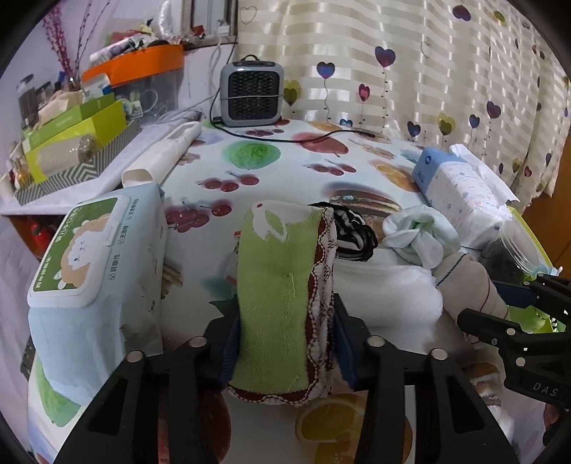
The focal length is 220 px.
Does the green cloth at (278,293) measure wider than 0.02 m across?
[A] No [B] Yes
B
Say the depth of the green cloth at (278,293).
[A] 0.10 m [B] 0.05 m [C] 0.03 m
A
